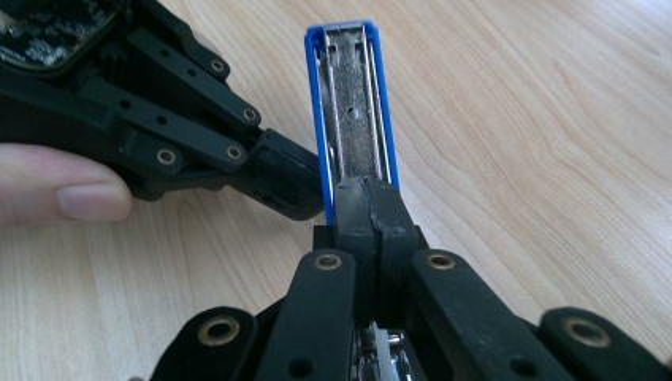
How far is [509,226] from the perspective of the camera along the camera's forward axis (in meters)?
0.16

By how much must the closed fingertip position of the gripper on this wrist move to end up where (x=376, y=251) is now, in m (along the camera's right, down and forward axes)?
(0.001, 0.007, -0.034)

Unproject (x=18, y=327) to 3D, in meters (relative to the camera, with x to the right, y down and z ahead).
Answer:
(-0.135, 0.058, 0.146)

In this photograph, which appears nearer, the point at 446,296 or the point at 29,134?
the point at 446,296

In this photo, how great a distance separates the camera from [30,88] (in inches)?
3.17

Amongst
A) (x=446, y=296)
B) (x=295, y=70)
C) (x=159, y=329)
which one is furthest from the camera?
(x=295, y=70)

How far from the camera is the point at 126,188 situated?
99 mm

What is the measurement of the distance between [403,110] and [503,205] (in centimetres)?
7.2

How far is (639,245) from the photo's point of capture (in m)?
0.15

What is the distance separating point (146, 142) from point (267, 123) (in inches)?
3.87

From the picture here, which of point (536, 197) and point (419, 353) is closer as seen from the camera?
point (419, 353)

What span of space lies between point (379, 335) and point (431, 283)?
0.04 metres

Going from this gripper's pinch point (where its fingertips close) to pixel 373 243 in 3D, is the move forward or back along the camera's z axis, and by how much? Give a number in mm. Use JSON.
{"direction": "back", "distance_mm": 34}

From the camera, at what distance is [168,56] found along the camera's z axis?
114mm

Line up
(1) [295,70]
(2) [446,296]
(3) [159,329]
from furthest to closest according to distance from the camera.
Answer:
(1) [295,70], (3) [159,329], (2) [446,296]

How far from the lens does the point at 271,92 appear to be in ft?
0.66

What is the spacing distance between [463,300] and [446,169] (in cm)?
12.3

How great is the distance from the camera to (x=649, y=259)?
15.1 centimetres

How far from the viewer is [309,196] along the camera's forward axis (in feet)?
0.41

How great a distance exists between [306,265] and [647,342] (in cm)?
15.3

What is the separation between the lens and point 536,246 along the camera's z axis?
15.5cm

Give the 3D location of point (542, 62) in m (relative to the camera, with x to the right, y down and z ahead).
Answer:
(0.125, -0.077, 0.206)

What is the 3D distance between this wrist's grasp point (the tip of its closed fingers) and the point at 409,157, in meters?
0.08

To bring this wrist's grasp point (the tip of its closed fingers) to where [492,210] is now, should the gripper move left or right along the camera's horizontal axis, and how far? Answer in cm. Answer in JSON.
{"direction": "right", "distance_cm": 6.6}

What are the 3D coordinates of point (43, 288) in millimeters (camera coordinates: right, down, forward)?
(-131, 44, 153)

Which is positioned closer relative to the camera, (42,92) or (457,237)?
(42,92)

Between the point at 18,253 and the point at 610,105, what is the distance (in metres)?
0.31
